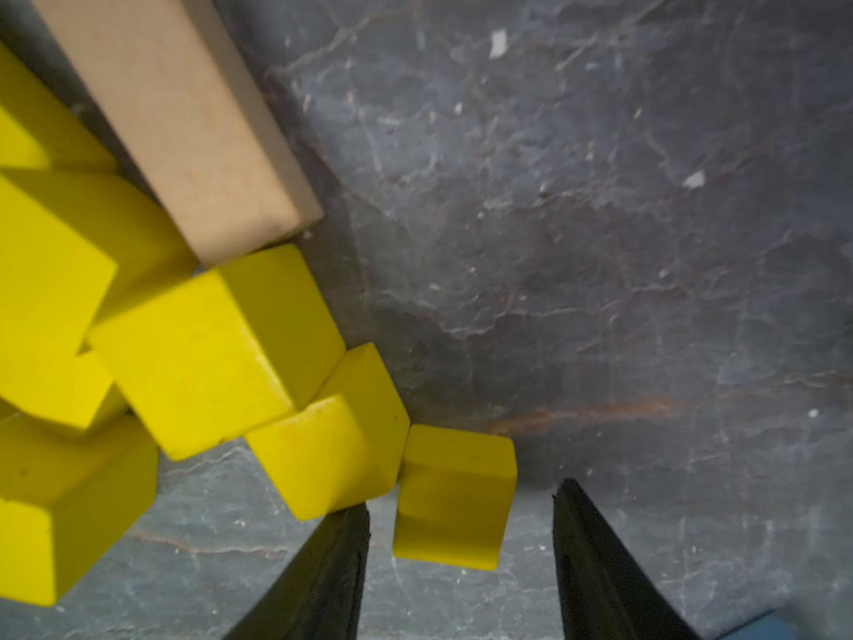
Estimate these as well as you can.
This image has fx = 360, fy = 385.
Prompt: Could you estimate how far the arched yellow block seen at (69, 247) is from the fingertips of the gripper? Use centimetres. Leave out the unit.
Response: 10.1

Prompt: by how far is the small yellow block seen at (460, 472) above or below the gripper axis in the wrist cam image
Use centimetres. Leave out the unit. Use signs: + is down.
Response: -1.4

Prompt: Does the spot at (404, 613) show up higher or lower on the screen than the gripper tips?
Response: lower

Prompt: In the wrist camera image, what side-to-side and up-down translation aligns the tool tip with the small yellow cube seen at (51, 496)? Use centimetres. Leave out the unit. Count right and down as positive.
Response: -9.5, -1.4

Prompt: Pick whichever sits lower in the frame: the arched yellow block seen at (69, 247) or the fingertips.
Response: the fingertips

